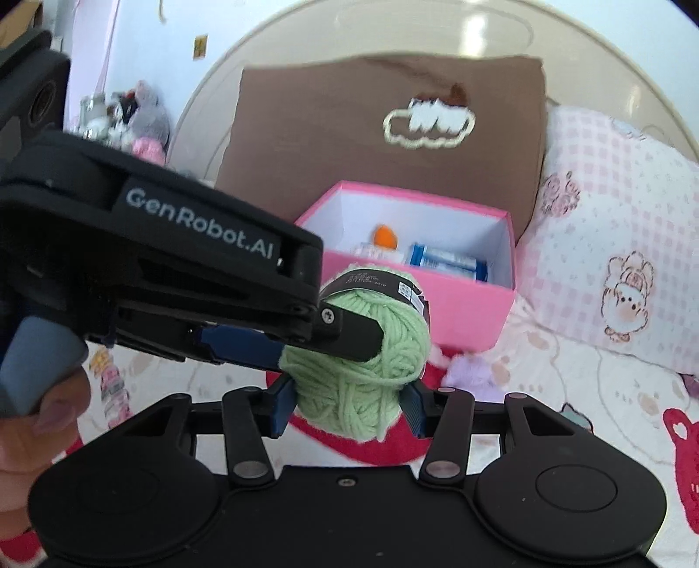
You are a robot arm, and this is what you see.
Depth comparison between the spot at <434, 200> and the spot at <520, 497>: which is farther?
The spot at <434, 200> is the farther one.
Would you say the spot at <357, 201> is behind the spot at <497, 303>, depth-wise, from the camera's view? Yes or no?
Yes.
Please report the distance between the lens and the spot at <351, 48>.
Depth: 0.524 m.
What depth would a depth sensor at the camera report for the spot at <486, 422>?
About 0.085 m from the camera.
